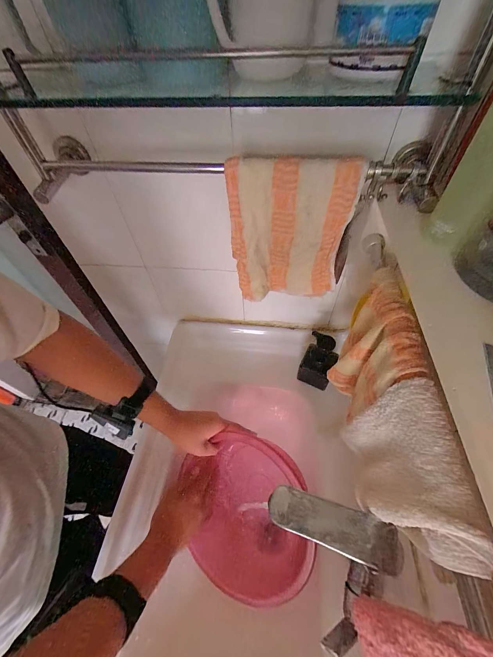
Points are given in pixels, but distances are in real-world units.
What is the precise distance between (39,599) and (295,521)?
1.402 ft

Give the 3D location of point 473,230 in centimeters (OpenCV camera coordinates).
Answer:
(18.9, -8.1, 22.1)

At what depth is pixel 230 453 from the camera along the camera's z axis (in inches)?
21.66

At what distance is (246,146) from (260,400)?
0.472 m

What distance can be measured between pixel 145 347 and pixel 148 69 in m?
0.654

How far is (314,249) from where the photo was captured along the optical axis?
37.3 centimetres

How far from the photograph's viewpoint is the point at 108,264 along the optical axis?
1.792ft

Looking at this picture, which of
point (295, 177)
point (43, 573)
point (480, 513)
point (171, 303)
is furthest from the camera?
point (171, 303)

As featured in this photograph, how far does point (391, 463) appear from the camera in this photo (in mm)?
258

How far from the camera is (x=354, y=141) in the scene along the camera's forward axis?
0.323 meters

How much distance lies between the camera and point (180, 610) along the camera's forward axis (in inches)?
16.47

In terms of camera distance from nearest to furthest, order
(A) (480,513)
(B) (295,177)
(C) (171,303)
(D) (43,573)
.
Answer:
(A) (480,513), (B) (295,177), (D) (43,573), (C) (171,303)

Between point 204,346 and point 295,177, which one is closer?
point 295,177

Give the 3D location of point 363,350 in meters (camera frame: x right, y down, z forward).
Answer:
(0.153, 0.028, 0.347)

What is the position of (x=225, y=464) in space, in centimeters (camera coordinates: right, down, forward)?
(-4.4, 28.0, 54.6)

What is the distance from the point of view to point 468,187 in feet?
0.732

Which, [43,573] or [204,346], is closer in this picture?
[43,573]

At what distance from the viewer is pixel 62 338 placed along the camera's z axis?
0.374 meters

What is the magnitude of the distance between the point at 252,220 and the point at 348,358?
232mm

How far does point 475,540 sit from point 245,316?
51.3cm

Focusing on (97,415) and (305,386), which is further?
(305,386)

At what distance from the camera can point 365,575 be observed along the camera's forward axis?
32.4cm

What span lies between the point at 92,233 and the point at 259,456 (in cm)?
54.2
